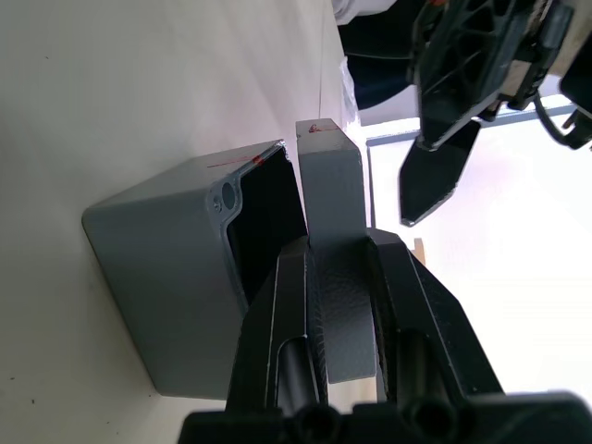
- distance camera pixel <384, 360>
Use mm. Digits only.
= 65
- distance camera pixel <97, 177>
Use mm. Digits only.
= 103
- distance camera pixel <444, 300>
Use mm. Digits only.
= 67
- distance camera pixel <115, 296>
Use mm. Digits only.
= 106
